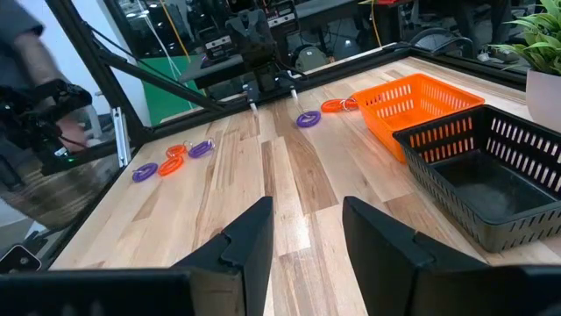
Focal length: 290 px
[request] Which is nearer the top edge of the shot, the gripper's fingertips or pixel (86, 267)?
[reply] the gripper's fingertips
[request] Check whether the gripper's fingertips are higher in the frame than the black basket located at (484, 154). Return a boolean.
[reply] false
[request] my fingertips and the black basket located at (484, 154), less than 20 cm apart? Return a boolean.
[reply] false
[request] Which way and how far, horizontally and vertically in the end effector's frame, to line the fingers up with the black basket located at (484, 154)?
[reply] right 21.5 cm and down 5.2 cm
